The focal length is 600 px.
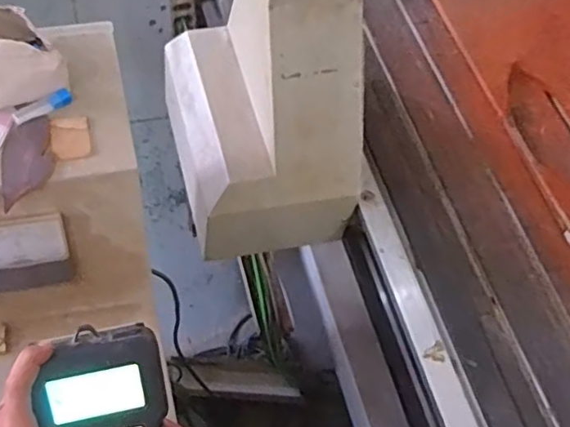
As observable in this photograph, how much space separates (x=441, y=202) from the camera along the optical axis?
1.094 m

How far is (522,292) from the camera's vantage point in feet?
3.354

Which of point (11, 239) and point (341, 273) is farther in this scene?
point (341, 273)

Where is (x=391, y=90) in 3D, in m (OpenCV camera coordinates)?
(0.194, -0.231, 1.221)

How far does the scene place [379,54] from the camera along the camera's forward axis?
48.93 inches

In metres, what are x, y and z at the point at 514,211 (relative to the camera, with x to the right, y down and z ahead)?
(0.383, 0.001, 1.103)

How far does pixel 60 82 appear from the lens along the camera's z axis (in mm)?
632

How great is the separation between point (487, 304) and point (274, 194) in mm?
376

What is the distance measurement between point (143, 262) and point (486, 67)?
89.2 centimetres

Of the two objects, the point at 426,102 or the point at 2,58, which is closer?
the point at 2,58

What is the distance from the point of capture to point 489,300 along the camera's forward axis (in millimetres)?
1002

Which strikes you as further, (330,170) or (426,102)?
(426,102)

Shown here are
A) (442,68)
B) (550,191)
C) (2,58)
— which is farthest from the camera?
(442,68)

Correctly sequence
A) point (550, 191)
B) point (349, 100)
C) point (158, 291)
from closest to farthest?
1. point (349, 100)
2. point (550, 191)
3. point (158, 291)

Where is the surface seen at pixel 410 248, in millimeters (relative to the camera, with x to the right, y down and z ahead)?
(200, 61, 1035)

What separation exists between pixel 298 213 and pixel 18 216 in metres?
0.527

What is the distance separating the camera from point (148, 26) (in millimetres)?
2388

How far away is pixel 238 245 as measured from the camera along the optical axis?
3.389 ft

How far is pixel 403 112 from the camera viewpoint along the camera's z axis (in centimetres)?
119.9

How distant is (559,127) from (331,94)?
0.508m

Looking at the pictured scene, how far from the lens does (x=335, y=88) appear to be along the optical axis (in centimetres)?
96.3

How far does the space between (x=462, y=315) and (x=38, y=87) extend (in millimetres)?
705

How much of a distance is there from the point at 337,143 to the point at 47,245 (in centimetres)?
52.5
